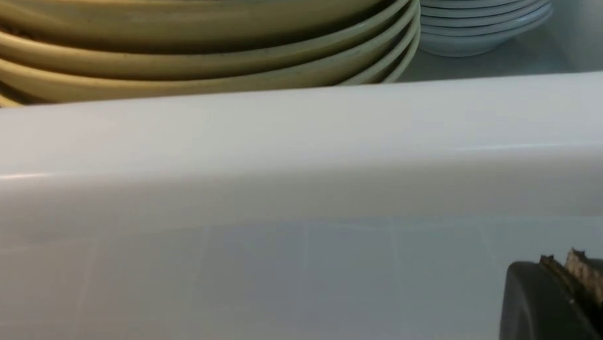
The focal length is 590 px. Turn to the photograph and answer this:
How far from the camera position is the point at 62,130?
13.6 cm

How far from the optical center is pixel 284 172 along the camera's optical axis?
0.12 m

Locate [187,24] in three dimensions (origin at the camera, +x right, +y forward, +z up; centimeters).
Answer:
(-3.7, 19.2, 4.7)

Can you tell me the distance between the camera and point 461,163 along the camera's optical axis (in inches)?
4.75

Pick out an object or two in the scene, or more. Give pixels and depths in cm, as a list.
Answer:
- white tub (328,135): 12.7 cm

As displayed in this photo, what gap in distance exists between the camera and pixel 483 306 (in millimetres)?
192

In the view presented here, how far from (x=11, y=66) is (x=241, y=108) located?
117 millimetres

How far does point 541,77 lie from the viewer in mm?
134

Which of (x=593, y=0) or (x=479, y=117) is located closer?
(x=479, y=117)

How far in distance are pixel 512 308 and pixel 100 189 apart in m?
0.09

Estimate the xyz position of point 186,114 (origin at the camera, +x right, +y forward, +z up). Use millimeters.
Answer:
(-26, 136, 13)

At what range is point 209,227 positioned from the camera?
0.442 ft

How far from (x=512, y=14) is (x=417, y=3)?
14.4 cm

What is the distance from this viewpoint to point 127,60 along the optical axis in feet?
0.65

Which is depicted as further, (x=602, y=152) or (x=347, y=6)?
(x=347, y=6)

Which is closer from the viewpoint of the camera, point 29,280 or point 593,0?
point 29,280

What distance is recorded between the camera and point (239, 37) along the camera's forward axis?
0.660 ft

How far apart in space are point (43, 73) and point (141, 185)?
10.5 centimetres
